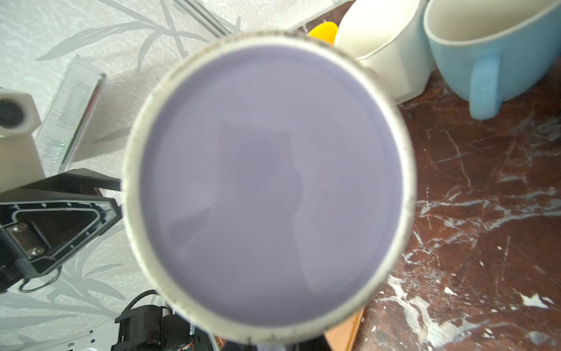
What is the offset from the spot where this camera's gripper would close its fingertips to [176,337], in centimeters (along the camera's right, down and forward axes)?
(-20.7, 27.2, 33.0)

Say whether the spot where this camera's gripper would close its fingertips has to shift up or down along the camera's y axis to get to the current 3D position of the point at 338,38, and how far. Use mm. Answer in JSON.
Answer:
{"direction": "up", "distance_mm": 201}

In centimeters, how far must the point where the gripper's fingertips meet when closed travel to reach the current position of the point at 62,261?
18.5

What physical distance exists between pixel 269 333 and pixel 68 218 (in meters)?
0.196

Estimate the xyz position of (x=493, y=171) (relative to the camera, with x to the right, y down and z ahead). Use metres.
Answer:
(0.211, -0.005, 0.189)

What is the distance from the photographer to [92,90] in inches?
18.20

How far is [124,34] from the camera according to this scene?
0.550 metres

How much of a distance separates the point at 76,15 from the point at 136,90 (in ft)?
0.607

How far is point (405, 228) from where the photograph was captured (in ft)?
0.206

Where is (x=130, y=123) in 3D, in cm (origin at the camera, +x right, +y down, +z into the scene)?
(-43.0, -15.1, 59.5)

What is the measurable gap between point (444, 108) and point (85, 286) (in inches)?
36.83

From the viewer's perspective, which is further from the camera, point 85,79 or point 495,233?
point 85,79

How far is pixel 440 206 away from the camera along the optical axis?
20.9 centimetres

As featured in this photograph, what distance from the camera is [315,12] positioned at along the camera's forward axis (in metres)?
0.499

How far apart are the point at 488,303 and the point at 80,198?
0.347m

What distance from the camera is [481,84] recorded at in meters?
0.138

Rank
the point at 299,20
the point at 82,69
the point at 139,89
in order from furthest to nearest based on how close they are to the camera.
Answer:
the point at 139,89 → the point at 299,20 → the point at 82,69

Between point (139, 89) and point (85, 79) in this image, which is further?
point (139, 89)

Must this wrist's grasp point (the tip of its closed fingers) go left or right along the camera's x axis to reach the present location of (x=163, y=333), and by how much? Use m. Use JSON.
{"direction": "left", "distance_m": 0.228}

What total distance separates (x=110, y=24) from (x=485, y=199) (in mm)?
831

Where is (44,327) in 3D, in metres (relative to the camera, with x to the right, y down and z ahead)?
(-0.647, 0.397, 0.556)

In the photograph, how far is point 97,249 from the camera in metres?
0.598

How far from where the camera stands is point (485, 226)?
18.2cm

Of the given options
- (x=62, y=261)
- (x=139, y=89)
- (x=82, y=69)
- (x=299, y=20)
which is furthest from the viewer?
(x=139, y=89)

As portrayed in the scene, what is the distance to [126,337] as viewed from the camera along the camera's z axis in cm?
36.2

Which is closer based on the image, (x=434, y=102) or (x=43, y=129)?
(x=434, y=102)

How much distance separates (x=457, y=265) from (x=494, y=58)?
0.544 ft
